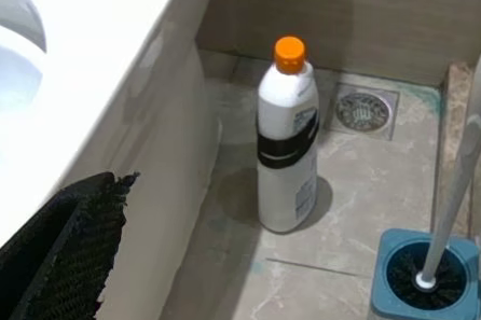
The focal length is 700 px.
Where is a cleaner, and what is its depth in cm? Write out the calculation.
Position in the image: (287, 140)
Edge pixels: (256, 134), (318, 134)
Apparent size = 318 - 256 = 62 px
True size: about 7.3 cm
Distance from the camera = focal length * true size / apparent size = 700 * 7.3 / 62 = 82.4 cm
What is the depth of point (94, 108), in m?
0.46
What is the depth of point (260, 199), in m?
0.87
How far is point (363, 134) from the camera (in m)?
1.01
